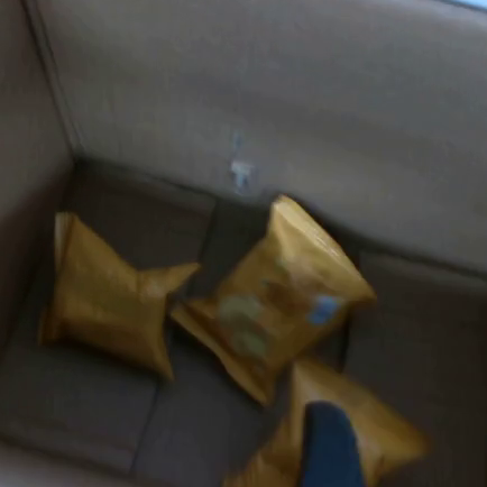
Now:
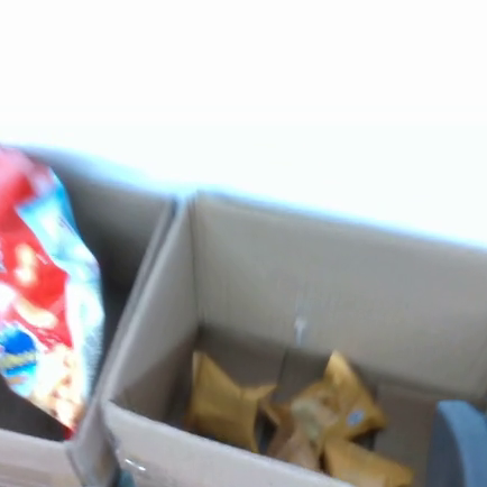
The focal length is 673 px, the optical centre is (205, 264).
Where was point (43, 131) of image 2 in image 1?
out of view
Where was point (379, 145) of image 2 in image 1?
out of view
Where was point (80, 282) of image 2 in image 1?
out of view
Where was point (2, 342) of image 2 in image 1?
out of view
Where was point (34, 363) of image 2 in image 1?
out of view
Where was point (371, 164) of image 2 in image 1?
out of view
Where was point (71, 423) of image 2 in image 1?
out of view
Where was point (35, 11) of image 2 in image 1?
out of view
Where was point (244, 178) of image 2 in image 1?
out of view
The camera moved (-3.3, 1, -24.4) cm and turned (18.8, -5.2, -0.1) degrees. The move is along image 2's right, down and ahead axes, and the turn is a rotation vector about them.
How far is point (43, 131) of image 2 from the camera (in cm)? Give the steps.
Same point in image 1: out of view, so can't triangulate
Depth by eye ≈ 54.1 cm
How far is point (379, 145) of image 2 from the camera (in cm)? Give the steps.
Same point in image 1: out of view, so can't triangulate
Depth by eye ≈ 44.2 cm
